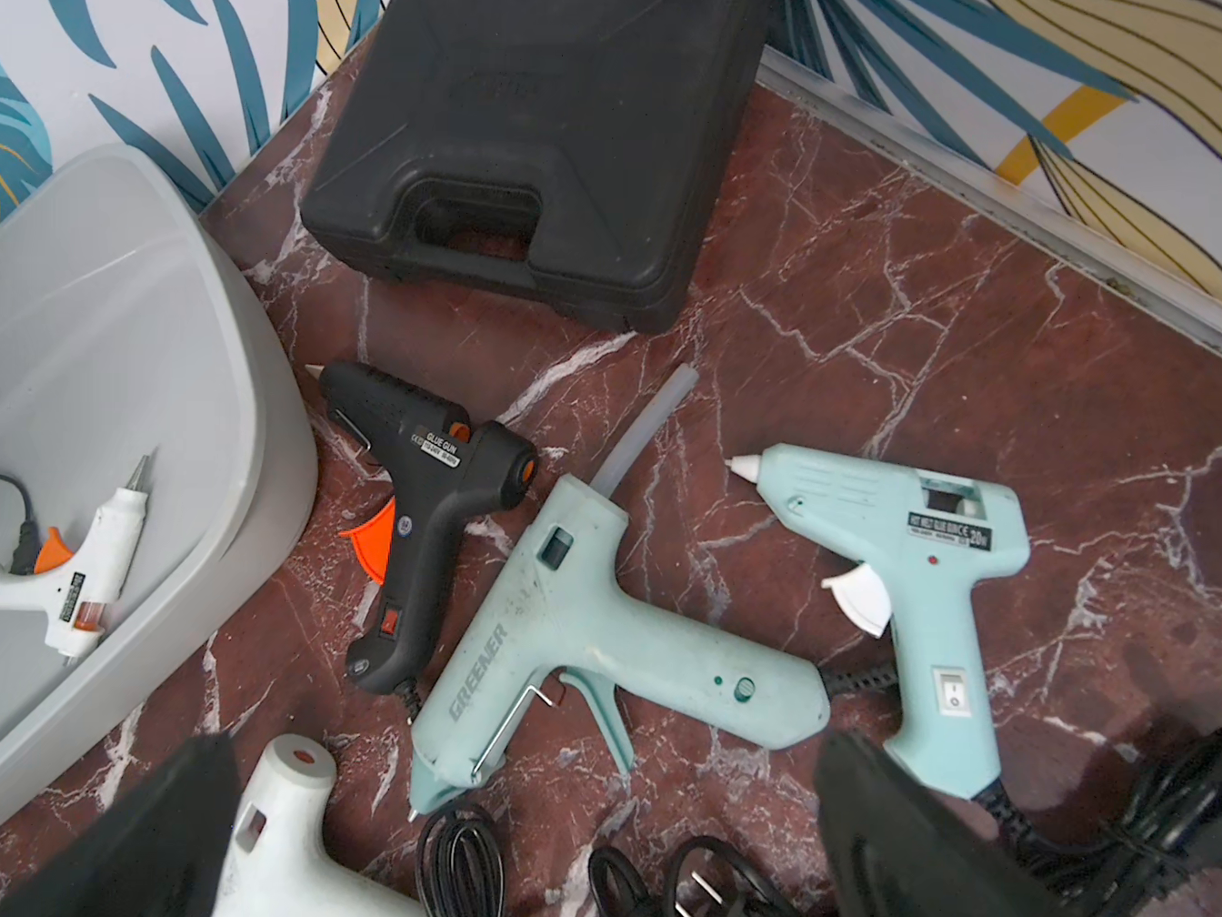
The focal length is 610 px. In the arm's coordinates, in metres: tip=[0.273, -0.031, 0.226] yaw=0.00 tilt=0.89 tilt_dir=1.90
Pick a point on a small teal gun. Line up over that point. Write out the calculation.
Small teal gun: pixel (932, 531)
Where the gripper would land: (687, 706)
Error right in the picture: about 0.101 m
Error up in the picture: about 0.063 m
Picture right, in the arm's axes = (cos(yaw), sin(yaw)) = (cos(0.00), sin(0.00)) = (1.000, 0.000)
Picture up, in the arm's axes = (-sin(yaw), cos(yaw)) = (0.000, 1.000)
Move = error right * picture right + error up * picture up = 0.101 * (1.000, 0.000) + 0.063 * (0.000, 1.000) = (0.101, 0.063) m
Goal = tip + move = (0.273, -0.031) + (0.101, 0.063) = (0.374, 0.032) m
Distance to move = sqrt(0.101^2 + 0.063^2) = 0.119 m
Lined up to begin with (within 0.02 m)? 0.119 >= 0.02, so no
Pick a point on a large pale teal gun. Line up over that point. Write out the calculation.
Large pale teal gun: pixel (556, 619)
Where the gripper would land: (687, 706)
Error right in the picture: about -0.054 m
Error up in the picture: about 0.033 m
Picture right, in the arm's axes = (cos(yaw), sin(yaw)) = (cos(0.00), sin(0.00)) = (1.000, 0.000)
Picture up, in the arm's axes = (-sin(yaw), cos(yaw)) = (0.000, 1.000)
Move = error right * picture right + error up * picture up = -0.054 * (1.000, 0.000) + 0.033 * (0.000, 1.000) = (-0.054, 0.033) m
Goal = tip + move = (0.273, -0.031) + (-0.054, 0.033) = (0.219, 0.002) m
Distance to move = sqrt((-0.054)^2 + 0.033^2) = 0.063 m
Lined up to begin with (within 0.02 m)? 0.063 >= 0.02, so no
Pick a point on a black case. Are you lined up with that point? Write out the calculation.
Black case: pixel (556, 80)
Where the gripper would land: (687, 706)
Error right in the picture: about -0.036 m
Error up in the picture: about 0.285 m
Picture right, in the arm's axes = (cos(yaw), sin(yaw)) = (cos(0.00), sin(0.00)) = (1.000, 0.000)
Picture up, in the arm's axes = (-sin(yaw), cos(yaw)) = (0.000, 1.000)
Move = error right * picture right + error up * picture up = -0.036 * (1.000, 0.000) + 0.285 * (0.000, 1.000) = (-0.036, 0.285) m
Goal = tip + move = (0.273, -0.031) + (-0.036, 0.285) = (0.237, 0.254) m
Distance to move = sqrt((-0.036)^2 + 0.285^2) = 0.287 m
Lined up (within 0.02 m)? 0.287 >= 0.02, so no
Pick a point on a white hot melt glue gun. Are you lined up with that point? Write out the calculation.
White hot melt glue gun: pixel (72, 585)
Where the gripper would land: (687, 706)
Error right in the picture: about -0.387 m
Error up in the picture: about 0.057 m
Picture right, in the arm's axes = (cos(yaw), sin(yaw)) = (cos(0.00), sin(0.00)) = (1.000, 0.000)
Picture up, in the arm's axes = (-sin(yaw), cos(yaw)) = (0.000, 1.000)
Move = error right * picture right + error up * picture up = -0.387 * (1.000, 0.000) + 0.057 * (0.000, 1.000) = (-0.387, 0.057) m
Goal = tip + move = (0.273, -0.031) + (-0.387, 0.057) = (-0.114, 0.026) m
Distance to move = sqrt((-0.387)^2 + 0.057^2) = 0.391 m
Lined up (within 0.02 m)? 0.391 >= 0.02, so no
